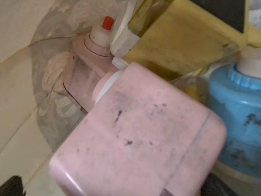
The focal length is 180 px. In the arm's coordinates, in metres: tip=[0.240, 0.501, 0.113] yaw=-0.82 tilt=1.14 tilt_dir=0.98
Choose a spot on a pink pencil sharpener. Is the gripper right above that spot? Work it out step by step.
Pink pencil sharpener: at (135, 145)
Where the gripper would land: (110, 189)
Error right in the picture: about 0.021 m
Error up in the picture: about 0.014 m
Picture right, in the arm's axes = (cos(yaw), sin(yaw)) = (cos(-0.82), sin(-0.82)) = (0.682, -0.731)
Picture up, in the arm's axes = (-sin(yaw), cos(yaw)) = (0.731, 0.682)
Move = error right * picture right + error up * picture up = 0.021 * (0.682, -0.731) + 0.014 * (0.731, 0.682) = (0.025, -0.006) m
Goal = tip + move = (0.240, 0.501) + (0.025, -0.006) = (0.265, 0.495) m
Length of the move = sqrt(0.025^2 + (-0.006)^2) = 0.026 m
Lined up (within 0.02 m)? 0.026 >= 0.02, so no
